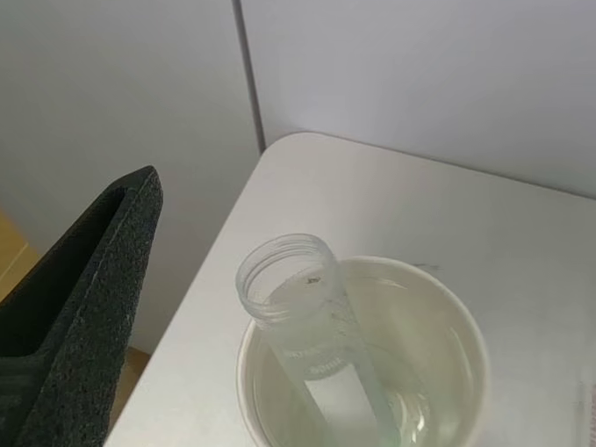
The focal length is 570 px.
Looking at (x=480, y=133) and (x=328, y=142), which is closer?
(x=480, y=133)

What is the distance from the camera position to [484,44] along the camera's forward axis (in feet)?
0.864

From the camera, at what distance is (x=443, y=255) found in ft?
1.016

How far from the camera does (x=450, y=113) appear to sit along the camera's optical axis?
30.8 centimetres

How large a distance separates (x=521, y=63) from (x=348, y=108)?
0.107m

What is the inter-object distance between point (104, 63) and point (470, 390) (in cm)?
34.2

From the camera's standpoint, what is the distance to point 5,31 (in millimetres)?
424

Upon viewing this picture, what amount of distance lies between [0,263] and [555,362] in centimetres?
120.8

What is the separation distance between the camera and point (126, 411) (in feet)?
0.926

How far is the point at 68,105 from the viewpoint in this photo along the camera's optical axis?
1.565ft

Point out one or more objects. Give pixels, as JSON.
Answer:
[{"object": "empty clear test tube", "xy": [309, 331]}]

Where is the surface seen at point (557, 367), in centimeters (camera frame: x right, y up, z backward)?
(12.7, -7.0, -26.9)

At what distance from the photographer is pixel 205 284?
1.054 feet

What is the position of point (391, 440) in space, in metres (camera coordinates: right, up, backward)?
(0.031, -0.070, -0.183)

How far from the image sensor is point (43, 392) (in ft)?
0.244

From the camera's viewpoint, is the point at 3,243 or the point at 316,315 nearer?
the point at 316,315

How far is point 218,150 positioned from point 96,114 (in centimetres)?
11.6

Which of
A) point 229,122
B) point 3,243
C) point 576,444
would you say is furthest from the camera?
point 3,243
